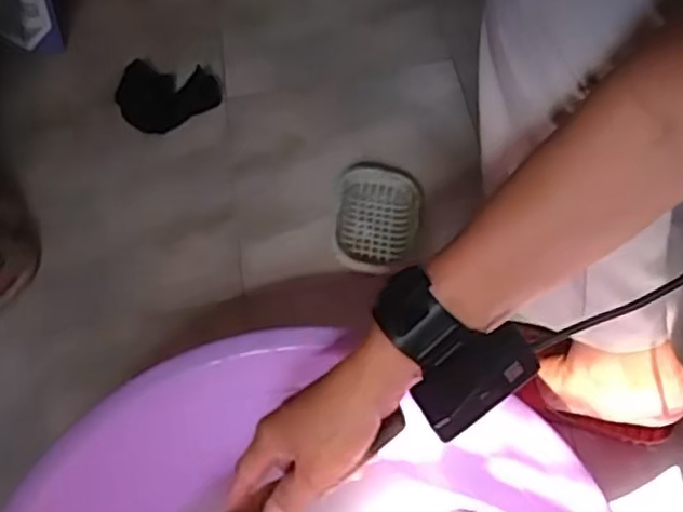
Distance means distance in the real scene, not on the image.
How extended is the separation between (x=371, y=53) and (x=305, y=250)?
0.31 meters

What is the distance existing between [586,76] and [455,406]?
0.21 meters

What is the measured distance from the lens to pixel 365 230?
0.81 meters

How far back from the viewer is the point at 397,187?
832mm

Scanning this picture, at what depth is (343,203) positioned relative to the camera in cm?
81.5

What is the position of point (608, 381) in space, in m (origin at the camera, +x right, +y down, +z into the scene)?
(0.222, 0.104, 0.604)

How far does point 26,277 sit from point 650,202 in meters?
0.66

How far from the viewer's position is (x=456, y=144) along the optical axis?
87.5 centimetres

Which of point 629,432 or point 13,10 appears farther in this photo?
point 13,10

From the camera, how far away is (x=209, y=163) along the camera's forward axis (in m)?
0.90

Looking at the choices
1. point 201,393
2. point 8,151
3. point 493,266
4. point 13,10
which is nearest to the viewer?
point 493,266

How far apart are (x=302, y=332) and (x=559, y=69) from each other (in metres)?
0.27

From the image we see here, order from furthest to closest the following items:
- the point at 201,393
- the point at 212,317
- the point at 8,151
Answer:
1. the point at 8,151
2. the point at 212,317
3. the point at 201,393

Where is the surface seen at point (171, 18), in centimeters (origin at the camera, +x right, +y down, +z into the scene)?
(-23.2, -32.4, 103.0)

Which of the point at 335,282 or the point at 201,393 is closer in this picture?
the point at 201,393

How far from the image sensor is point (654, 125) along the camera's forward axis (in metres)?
0.36

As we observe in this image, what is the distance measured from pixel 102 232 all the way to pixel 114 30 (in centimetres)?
31.8

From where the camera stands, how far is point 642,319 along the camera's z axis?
0.58m

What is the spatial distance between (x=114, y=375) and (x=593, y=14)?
56.9cm

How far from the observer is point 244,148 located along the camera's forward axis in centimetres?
90.4

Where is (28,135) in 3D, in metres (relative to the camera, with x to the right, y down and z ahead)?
(-0.385, -0.148, 0.927)

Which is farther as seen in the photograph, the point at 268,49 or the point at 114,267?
the point at 268,49

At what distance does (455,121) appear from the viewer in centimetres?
89.8
